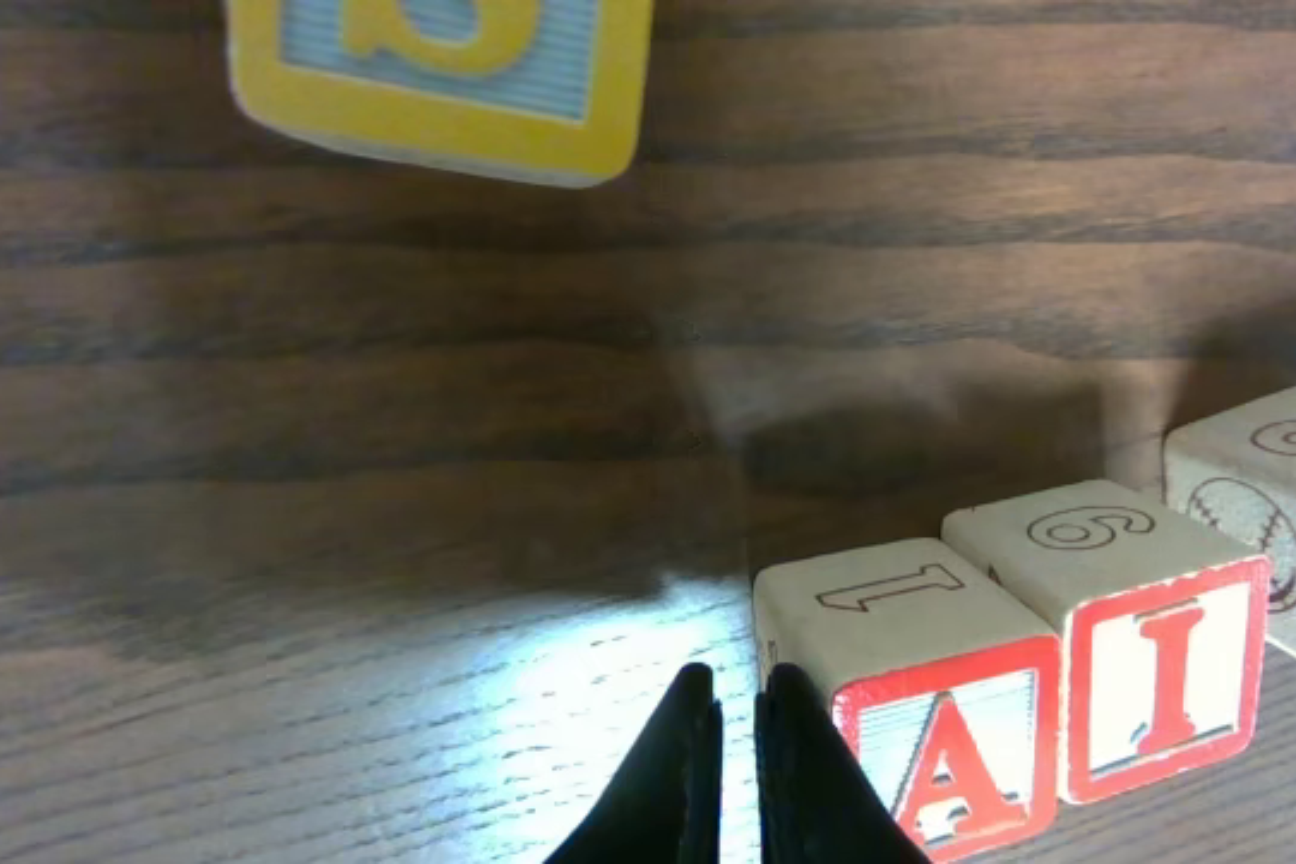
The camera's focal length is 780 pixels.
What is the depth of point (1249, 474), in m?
0.111
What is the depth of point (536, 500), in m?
0.101
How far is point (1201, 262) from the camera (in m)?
0.118
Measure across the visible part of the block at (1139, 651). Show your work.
Real span ≈ 4.0 cm
Endpoints: (1084, 483), (1178, 770)
Apparent span = √((1178 - 1084)² + (770 - 483)²) = 302 px
